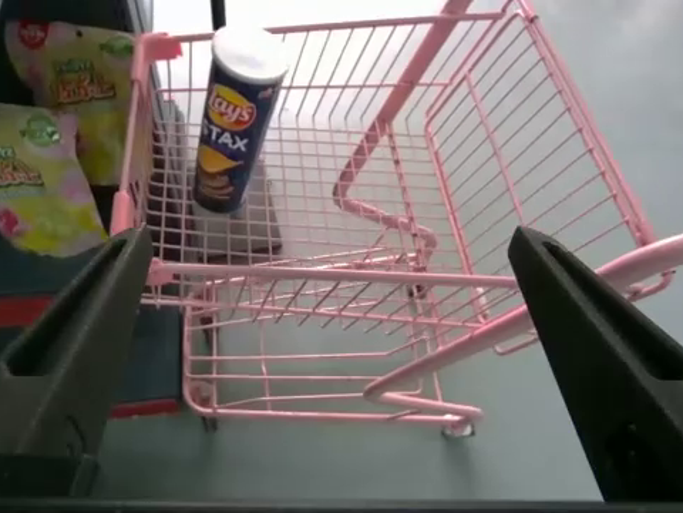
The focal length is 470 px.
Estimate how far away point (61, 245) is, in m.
0.593
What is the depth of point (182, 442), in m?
0.994
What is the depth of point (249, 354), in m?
1.096
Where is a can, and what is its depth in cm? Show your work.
Position in the image: (226, 121)
Edges: (202, 116), (267, 125)
Size in pixels = √((267 − 202)² + (125 − 116)²) = 66 px
Real size ≈ 6.3 cm
Depth = focal length × real size ÷ size in pixels = 470 × 6.3 ÷ 66 = 44.9 cm
